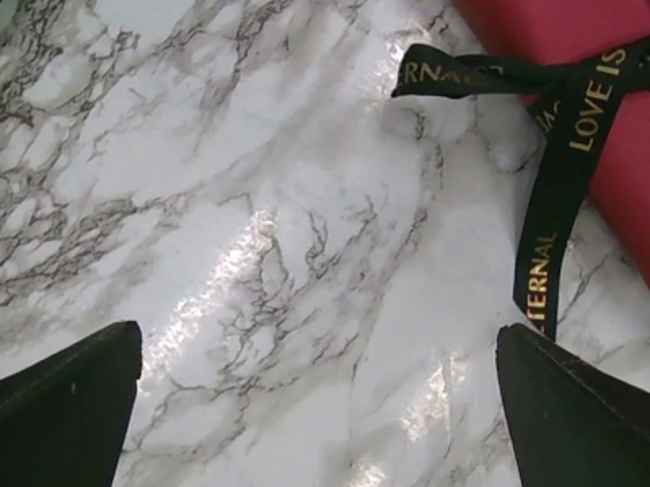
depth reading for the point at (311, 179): 345 millimeters
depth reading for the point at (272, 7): 345 millimeters
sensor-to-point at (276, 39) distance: 345 millimeters
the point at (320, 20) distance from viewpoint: 344 millimeters
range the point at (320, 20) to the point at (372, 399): 207 millimeters
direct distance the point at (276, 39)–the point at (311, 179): 77 millimeters
